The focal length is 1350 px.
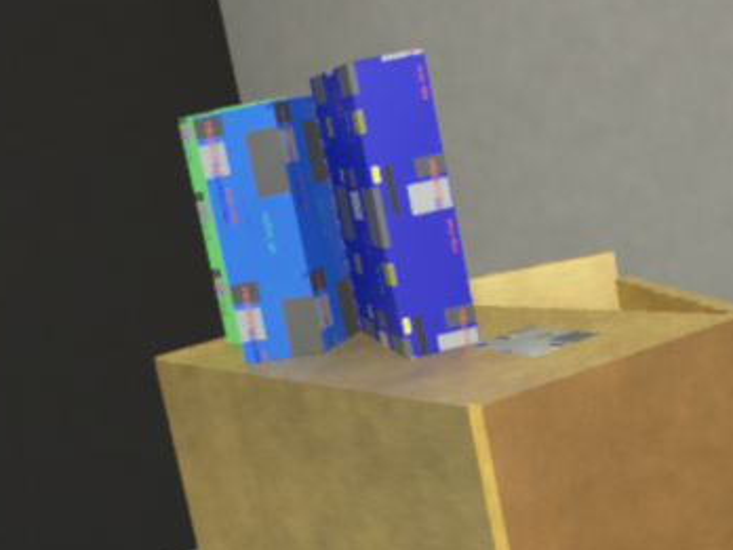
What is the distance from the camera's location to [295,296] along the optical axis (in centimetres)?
102.7

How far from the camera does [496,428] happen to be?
2.482 ft

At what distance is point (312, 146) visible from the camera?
1062 mm

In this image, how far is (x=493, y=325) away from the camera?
3.276 ft

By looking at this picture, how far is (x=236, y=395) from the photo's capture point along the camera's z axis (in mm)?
1037
